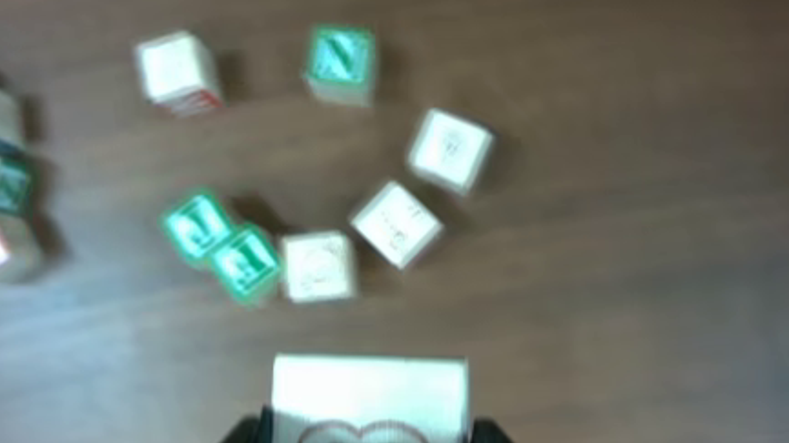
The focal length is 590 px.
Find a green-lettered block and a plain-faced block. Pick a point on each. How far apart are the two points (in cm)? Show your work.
Green-lettered block: pixel (199, 225), depth ≈ 29.6 cm
Plain-faced block: pixel (321, 279), depth ≈ 28.6 cm
Offset across the image ≈ 6.7 cm
Depth offset = 29.6 - 28.6 = 1.0 cm
Total distance = √(offset across the image² + depth offset²) = √(6.7² + 1.0²) = 6.8 cm
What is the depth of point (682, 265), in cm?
30.0
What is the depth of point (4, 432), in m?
0.323
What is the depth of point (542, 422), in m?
0.298
